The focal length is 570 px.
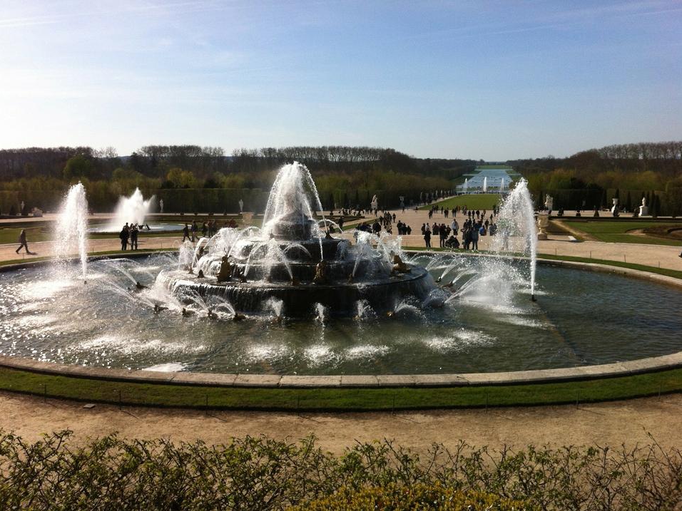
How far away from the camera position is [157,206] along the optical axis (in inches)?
3073

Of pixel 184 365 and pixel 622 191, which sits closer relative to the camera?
pixel 184 365

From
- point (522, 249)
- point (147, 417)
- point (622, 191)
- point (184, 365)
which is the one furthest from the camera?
point (622, 191)

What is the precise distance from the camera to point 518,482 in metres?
6.52

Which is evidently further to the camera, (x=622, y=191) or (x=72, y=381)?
(x=622, y=191)

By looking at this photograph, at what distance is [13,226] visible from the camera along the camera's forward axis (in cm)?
5056

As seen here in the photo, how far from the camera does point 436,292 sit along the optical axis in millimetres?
18656

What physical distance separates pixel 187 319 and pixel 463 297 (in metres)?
8.81

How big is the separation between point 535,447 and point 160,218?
61.0 meters

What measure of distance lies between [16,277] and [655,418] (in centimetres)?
2233

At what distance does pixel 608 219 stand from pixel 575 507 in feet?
185

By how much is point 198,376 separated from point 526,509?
6.78 meters

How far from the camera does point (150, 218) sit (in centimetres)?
6456

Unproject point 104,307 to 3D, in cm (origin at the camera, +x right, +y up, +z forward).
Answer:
(-713, -157, 1714)

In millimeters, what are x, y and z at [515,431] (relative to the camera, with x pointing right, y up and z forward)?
(2582, -2609, 8414)

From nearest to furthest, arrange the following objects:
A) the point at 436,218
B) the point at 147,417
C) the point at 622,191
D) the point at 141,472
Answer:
1. the point at 141,472
2. the point at 147,417
3. the point at 436,218
4. the point at 622,191

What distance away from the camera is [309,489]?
5980 millimetres

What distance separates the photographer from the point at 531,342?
44.1ft

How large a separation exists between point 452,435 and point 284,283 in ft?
32.3

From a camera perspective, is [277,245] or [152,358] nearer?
[152,358]

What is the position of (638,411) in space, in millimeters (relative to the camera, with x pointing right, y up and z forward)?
(4819, -2528, 9195)

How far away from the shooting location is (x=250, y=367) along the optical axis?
38.4ft

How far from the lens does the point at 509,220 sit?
163 feet
